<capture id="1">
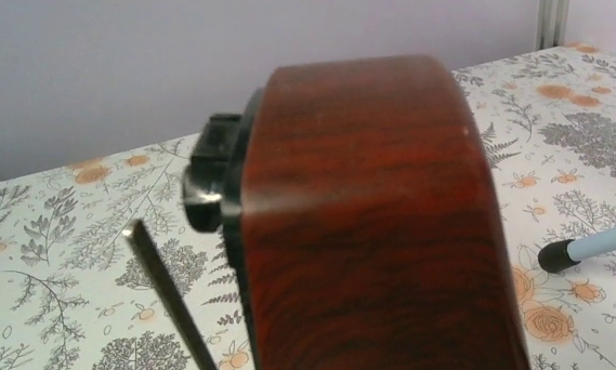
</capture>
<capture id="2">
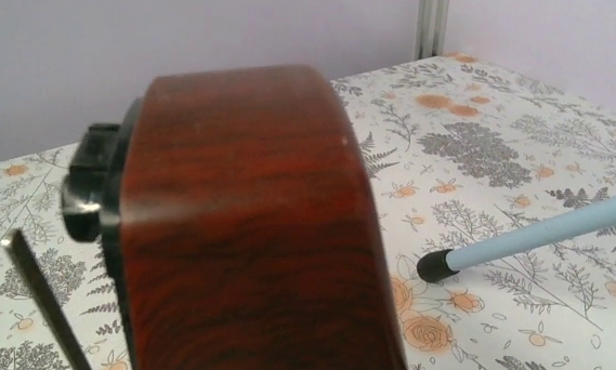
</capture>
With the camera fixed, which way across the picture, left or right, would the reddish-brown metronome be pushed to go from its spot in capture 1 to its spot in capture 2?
Left
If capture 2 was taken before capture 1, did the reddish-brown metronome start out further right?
No
